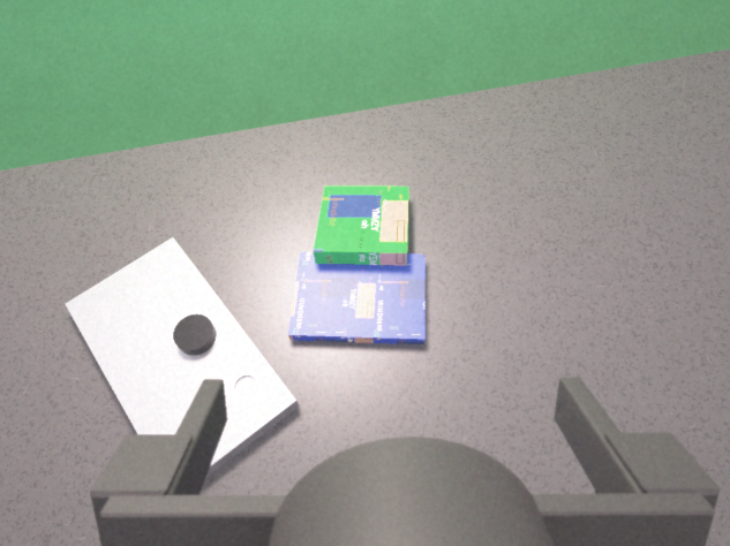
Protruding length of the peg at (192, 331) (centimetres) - 1 centimetre
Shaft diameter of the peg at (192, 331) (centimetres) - 3 centimetres
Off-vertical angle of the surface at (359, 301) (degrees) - 90°
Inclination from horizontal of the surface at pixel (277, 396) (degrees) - 0°
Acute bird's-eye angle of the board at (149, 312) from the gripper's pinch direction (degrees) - 52°
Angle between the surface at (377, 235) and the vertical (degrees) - 81°
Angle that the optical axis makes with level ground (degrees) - 58°
